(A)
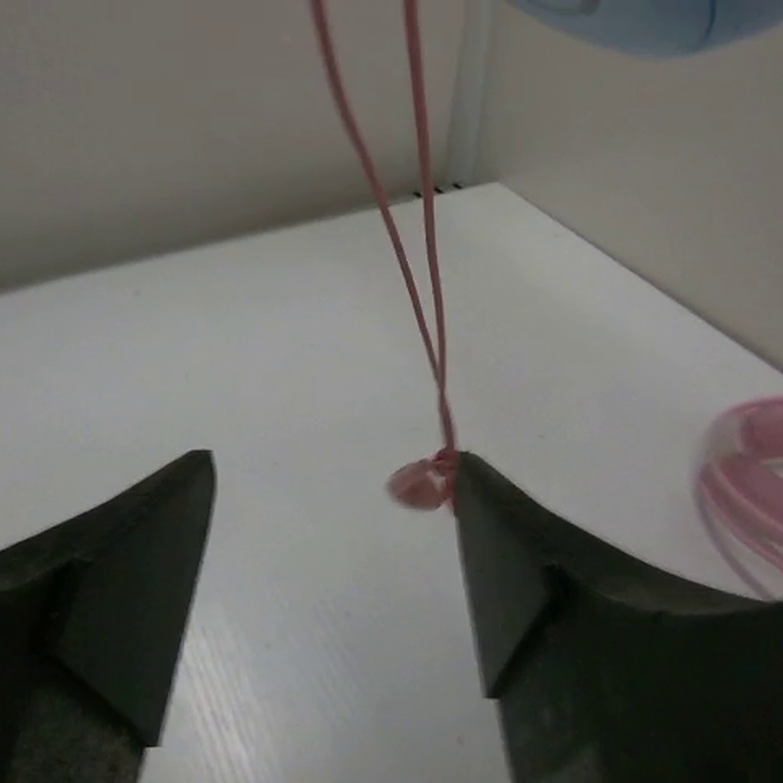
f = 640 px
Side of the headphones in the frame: right.
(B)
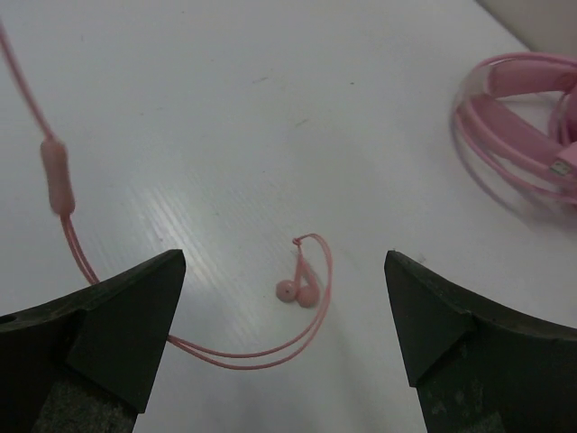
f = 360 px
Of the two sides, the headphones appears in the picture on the right.
